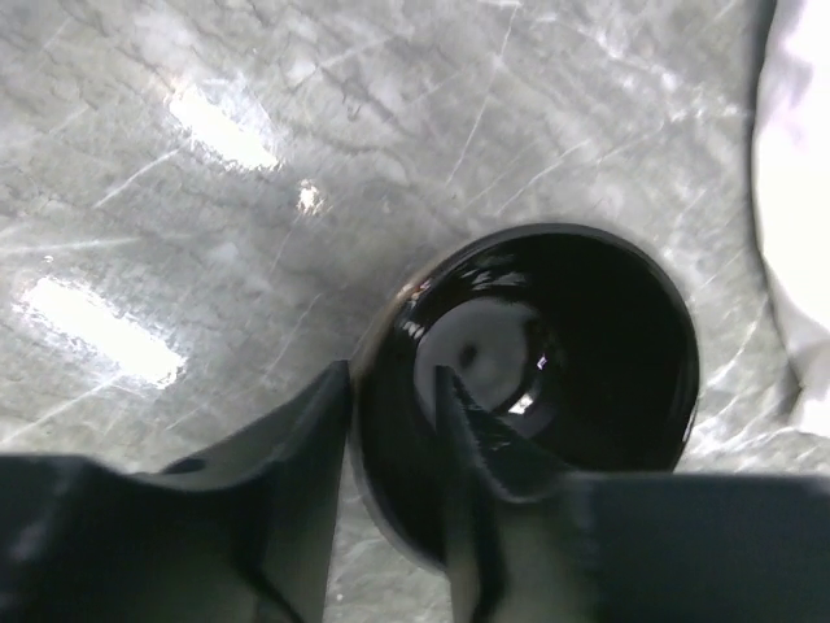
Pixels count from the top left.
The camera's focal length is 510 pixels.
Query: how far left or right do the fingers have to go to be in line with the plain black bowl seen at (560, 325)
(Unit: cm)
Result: right 5.9
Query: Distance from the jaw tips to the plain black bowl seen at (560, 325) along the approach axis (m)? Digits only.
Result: 0.034
